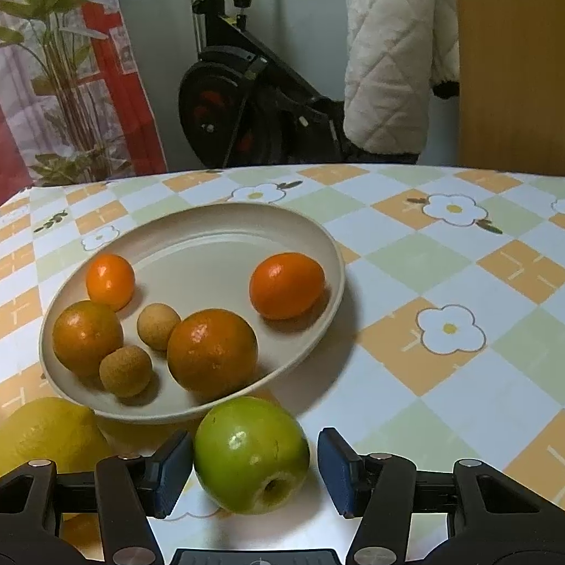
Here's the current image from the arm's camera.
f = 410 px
Input: What would you say the width of the green apple is? A rough figure will do. Answer in a sentence.
Output: It measures about 4 cm.
Input: Camera-wise, the green apple or the checked tablecloth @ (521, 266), which is closer? Tell me briefly.
Output: The green apple.
Input: Along the viewing direction, how far away is the plate? A rough figure will do. Answer in a sentence.
Output: It's roughly 31 cm from the lens.
